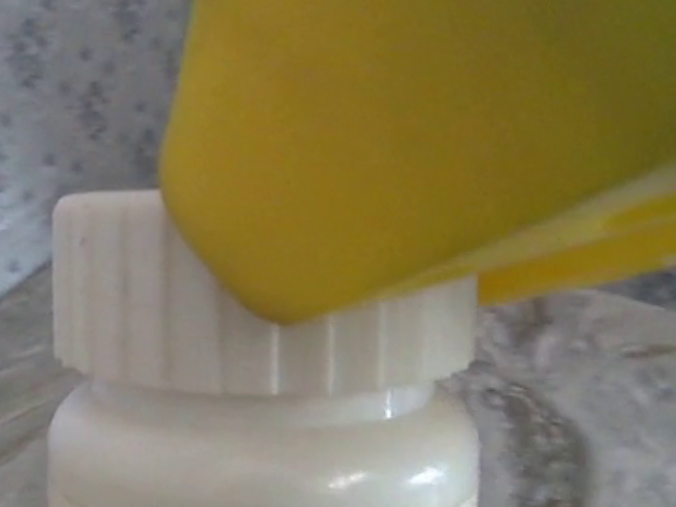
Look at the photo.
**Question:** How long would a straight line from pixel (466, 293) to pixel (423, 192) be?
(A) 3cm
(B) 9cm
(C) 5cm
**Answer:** (A)

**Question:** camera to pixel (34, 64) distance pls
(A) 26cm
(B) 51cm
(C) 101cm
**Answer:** (B)

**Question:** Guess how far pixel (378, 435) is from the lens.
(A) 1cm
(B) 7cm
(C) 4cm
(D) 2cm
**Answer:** (B)

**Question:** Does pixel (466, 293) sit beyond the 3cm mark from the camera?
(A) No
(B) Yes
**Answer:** (B)

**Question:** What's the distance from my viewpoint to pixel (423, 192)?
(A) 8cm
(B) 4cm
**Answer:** (B)

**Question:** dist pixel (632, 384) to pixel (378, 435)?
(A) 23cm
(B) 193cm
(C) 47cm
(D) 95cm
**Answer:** (C)

